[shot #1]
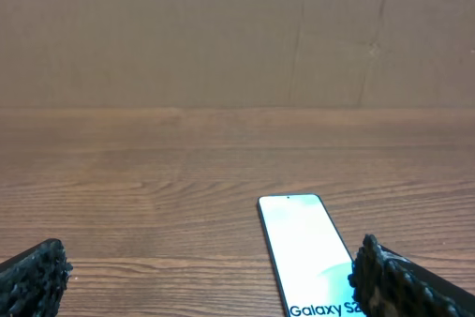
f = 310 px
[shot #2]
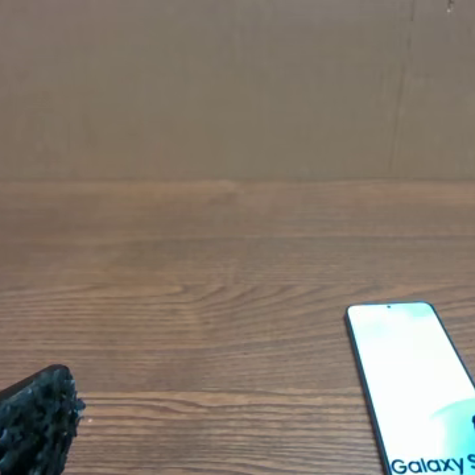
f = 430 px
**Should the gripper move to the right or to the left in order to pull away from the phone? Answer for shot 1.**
Left.

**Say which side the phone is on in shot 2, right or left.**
Right.

